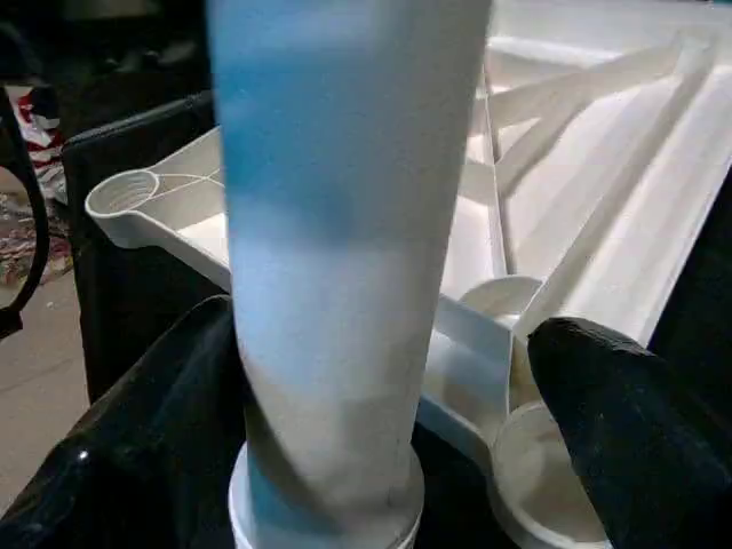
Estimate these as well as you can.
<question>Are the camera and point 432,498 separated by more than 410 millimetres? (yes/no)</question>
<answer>No</answer>
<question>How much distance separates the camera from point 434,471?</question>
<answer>Close to 22 centimetres.</answer>
